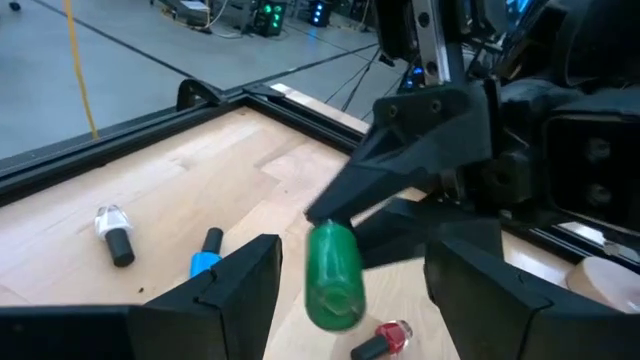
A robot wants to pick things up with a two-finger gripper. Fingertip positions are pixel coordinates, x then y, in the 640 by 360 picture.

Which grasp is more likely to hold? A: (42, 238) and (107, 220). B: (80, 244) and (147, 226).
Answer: B

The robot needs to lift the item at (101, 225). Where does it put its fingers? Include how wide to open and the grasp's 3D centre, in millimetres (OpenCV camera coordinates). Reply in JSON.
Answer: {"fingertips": [[84, 245], [145, 229]], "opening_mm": 46, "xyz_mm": [-177, 46, 277]}

